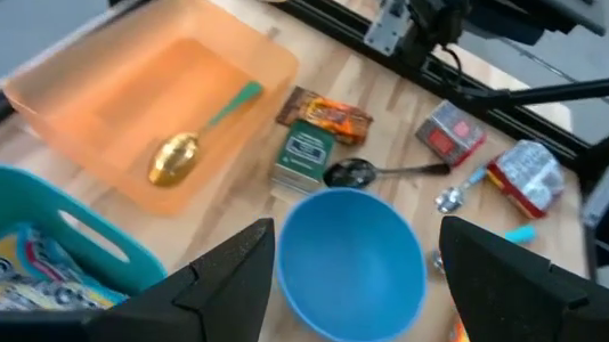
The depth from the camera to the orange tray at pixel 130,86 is 0.460 m.
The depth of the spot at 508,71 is 2.388 m.
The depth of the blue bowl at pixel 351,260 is 0.407 m.
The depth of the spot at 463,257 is 0.089 m.
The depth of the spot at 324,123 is 0.489 m.
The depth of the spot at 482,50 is 2.422 m.
